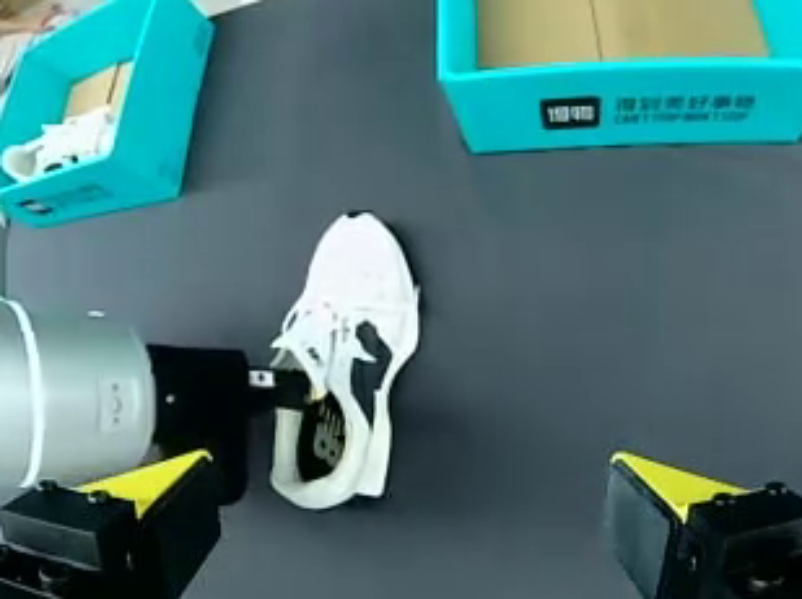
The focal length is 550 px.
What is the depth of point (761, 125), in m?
0.453
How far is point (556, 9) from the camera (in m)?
0.590
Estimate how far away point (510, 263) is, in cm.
53.3
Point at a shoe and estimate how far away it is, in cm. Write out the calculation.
Position in the image: (354, 320)
Endpoints: (309, 506), (373, 217)
Size in pixels = √((373 − 309)² + (506 − 217)²) = 296 px
Real size ≈ 28.1 cm
Depth = focal length × real size / size in pixels = 550 × 28.1 / 296 = 52.2 cm
